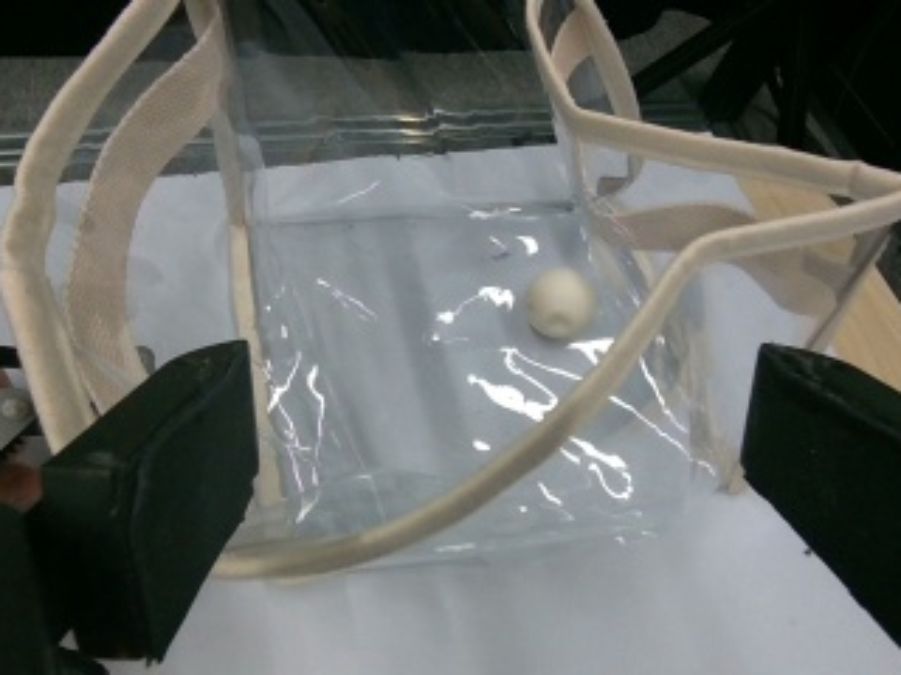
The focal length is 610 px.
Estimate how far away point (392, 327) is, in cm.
34.8
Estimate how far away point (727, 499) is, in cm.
32.9
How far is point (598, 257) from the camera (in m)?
0.390
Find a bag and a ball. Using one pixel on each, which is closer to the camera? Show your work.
Bag: at (418, 409), depth ≈ 32.7 cm
Ball: at (558, 302), depth ≈ 37.0 cm
Comparison: 32.7 < 37.0
Answer: bag
